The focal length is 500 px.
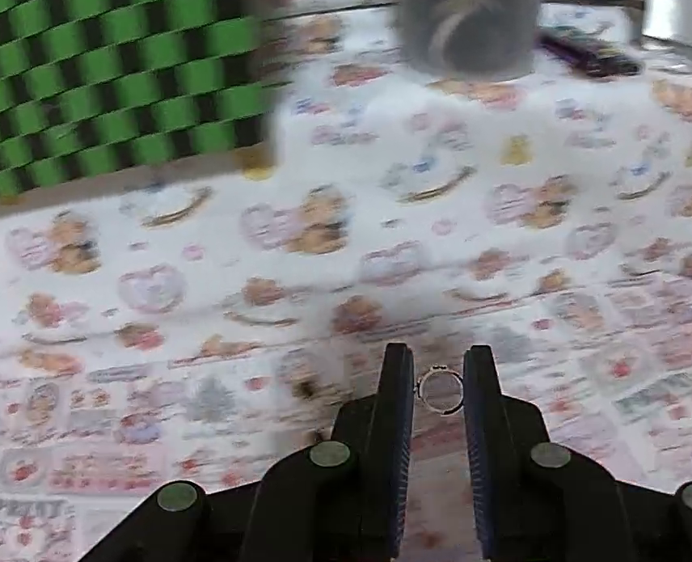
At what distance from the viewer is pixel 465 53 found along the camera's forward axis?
8.79 inches

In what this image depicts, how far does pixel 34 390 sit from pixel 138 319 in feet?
0.349

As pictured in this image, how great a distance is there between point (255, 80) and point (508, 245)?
0.176 m

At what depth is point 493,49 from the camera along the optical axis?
222mm

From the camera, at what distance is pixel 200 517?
0.228 feet

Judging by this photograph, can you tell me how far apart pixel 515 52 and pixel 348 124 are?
0.098 meters

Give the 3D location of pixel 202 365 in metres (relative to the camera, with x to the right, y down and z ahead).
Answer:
(-0.087, 0.051, 0.288)

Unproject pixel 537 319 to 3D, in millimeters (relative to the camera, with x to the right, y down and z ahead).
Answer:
(117, 25, 291)

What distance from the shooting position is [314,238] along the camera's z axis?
25.0cm

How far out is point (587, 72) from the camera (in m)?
0.235

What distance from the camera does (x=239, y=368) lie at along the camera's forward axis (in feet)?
0.937

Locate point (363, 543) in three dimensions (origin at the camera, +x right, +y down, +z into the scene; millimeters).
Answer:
(1, 41, 69)

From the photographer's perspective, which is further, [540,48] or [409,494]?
[540,48]

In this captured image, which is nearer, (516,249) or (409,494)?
(409,494)

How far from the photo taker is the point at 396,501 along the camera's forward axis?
0.074 meters

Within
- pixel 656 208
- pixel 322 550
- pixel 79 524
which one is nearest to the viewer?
pixel 322 550

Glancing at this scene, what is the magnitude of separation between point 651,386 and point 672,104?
0.162 m

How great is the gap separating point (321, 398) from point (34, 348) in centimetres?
18.6

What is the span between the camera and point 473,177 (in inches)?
9.73

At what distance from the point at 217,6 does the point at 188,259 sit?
129mm

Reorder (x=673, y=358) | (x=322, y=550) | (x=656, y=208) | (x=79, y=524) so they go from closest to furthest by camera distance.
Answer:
(x=322, y=550), (x=79, y=524), (x=673, y=358), (x=656, y=208)

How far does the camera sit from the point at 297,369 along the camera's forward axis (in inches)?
11.08

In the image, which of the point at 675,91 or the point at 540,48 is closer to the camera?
the point at 675,91
